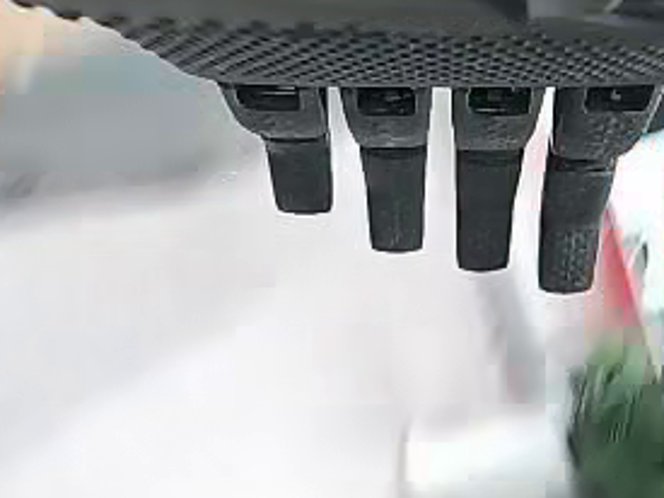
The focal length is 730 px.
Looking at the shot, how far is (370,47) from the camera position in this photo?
0.08 m

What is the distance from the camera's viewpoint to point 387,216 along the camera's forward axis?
0.629ft

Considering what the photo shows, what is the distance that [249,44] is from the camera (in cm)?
7.7

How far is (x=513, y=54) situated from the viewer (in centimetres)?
7.2

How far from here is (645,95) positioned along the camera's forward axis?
10.5 cm

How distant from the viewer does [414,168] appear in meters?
0.17

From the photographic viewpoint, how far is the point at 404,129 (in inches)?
5.56

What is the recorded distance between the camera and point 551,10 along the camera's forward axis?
0.06m
